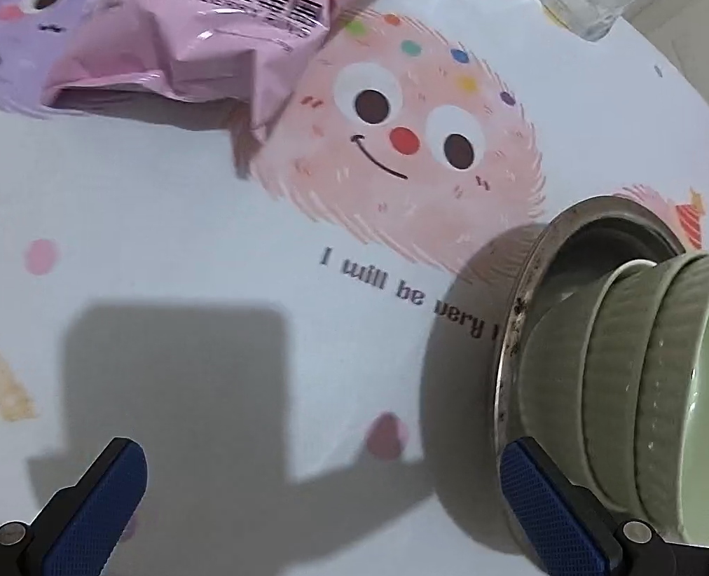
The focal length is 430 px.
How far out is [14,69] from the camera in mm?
151

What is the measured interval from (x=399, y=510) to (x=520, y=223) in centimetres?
15.8

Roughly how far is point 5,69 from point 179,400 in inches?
7.81

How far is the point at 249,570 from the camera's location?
15.3 centimetres

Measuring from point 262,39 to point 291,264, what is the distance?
9.2cm

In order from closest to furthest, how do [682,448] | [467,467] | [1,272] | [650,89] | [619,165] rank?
[682,448] → [1,272] → [467,467] → [619,165] → [650,89]

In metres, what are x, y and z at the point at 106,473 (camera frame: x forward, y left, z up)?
(0.078, 0.055, -0.041)

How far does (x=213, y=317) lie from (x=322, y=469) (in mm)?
78

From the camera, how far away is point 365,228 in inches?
7.58

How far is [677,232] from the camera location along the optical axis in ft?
0.912

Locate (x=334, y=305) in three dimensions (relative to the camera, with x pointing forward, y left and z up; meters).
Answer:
(0.183, 0.008, -0.007)

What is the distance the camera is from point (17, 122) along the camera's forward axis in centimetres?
15.0

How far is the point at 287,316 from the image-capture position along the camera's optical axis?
0.176 meters

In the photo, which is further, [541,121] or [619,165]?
[619,165]

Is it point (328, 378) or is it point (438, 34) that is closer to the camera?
point (328, 378)

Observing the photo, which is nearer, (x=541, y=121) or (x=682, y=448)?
(x=682, y=448)

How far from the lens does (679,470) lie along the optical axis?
0.305 feet

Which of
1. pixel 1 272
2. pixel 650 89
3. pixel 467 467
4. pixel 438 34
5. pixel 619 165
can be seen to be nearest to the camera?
pixel 1 272

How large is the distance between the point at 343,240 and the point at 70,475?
15.7cm

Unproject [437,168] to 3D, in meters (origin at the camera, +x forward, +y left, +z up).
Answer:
(0.210, -0.042, 0.060)

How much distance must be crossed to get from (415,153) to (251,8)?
107mm

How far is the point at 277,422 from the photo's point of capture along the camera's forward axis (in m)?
0.168

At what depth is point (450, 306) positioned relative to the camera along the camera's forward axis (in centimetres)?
19.9
